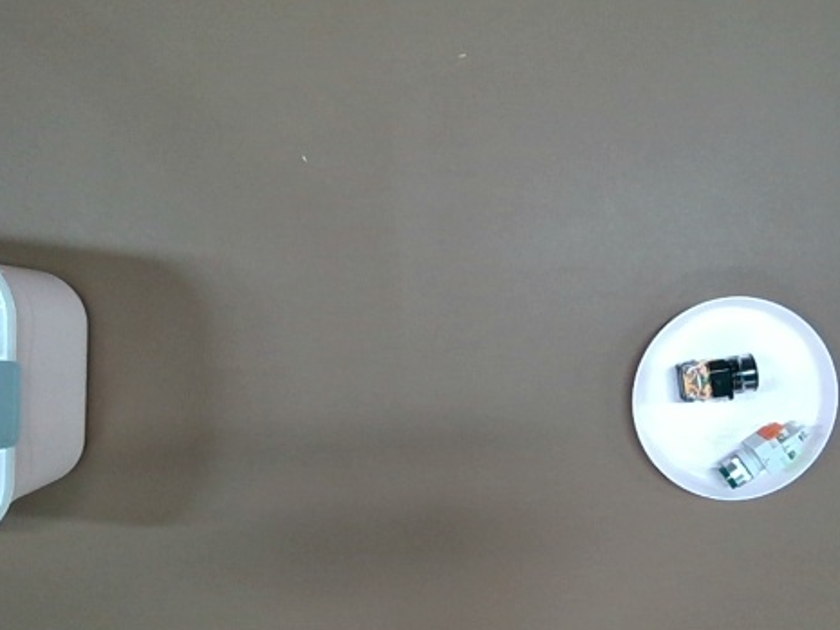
Tell me how far into the scene the white plate sits, measured from the camera. Give it in centimetres. Answer: 64.7 cm.
Can you estimate how wide the white plate actually is? Give it in centimetres. Answer: 18.5 cm.
